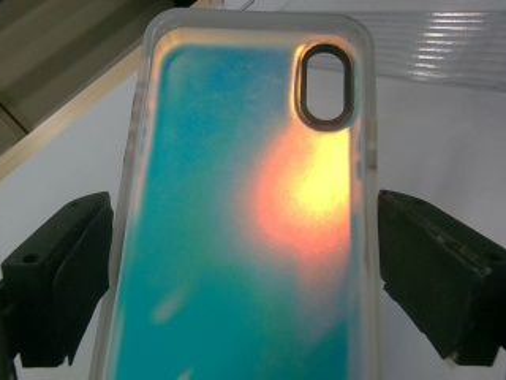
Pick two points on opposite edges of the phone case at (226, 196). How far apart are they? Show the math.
True size ≈ 6.7 cm
Edges: (120, 194), (375, 200)
Apparent size = √((375 - 120)² + (200 - 194)²) = 255 px
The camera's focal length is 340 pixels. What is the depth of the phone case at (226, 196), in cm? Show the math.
Depth = focal length · true size / apparent size = 340 · 6.7 / 255 = 8.9 cm
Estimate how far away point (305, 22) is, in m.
0.10
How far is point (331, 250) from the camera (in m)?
0.09
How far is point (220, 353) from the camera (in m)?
0.08
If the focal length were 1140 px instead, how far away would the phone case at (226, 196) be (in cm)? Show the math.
Depth = focal length · true size / apparent size = 1140 · 6.7 / 255 = 30.0 cm
